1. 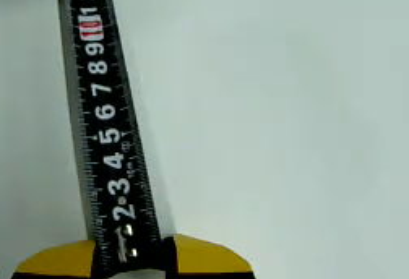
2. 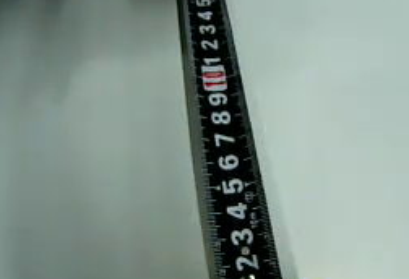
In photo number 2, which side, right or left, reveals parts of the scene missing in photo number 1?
left
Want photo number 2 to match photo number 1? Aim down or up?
down
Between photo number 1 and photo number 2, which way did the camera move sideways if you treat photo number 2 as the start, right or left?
right
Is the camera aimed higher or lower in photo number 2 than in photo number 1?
higher
